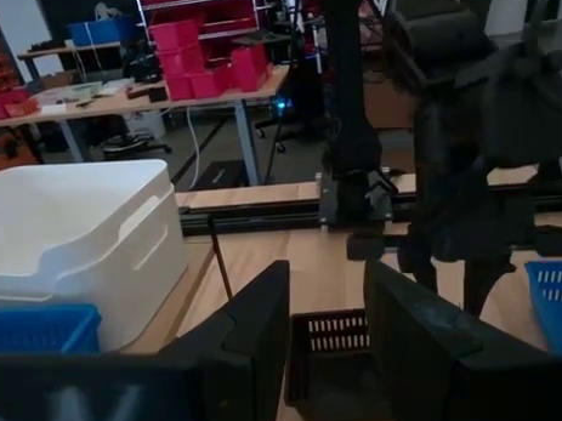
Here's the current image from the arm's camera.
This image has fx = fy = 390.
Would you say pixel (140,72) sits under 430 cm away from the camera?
yes
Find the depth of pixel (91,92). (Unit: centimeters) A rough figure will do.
around 270 cm
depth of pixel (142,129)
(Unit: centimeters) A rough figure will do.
around 390 cm
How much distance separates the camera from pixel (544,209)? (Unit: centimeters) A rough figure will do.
around 62 cm
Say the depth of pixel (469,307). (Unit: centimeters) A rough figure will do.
around 34 cm
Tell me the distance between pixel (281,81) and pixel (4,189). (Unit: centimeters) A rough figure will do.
around 195 cm
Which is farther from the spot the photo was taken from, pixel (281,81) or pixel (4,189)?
pixel (281,81)
